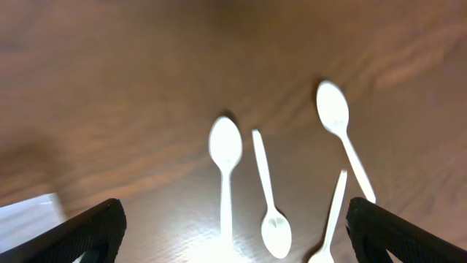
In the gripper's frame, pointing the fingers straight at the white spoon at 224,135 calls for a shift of 10 mm to the left and 58 mm down.
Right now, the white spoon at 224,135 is 205 mm from the gripper tips.
